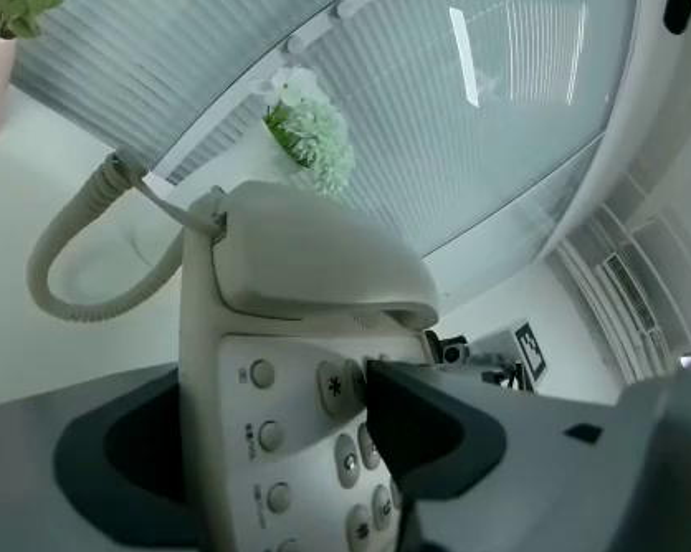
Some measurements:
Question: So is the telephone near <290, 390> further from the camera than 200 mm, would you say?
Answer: no

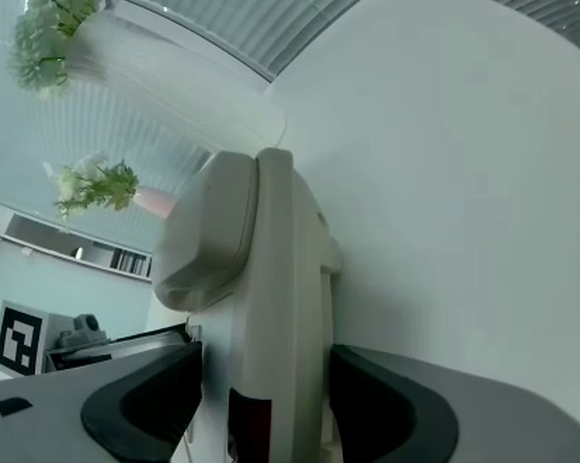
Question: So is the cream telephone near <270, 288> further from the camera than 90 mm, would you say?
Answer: no

